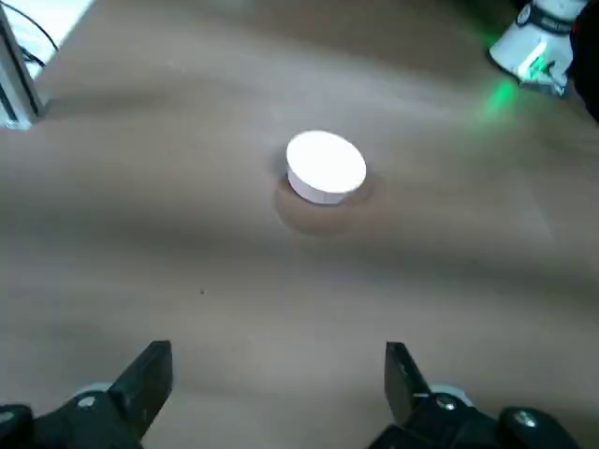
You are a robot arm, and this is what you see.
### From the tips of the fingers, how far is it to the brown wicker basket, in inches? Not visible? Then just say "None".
None

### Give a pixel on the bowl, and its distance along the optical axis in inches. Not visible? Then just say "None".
<324, 166>, 20.4 inches

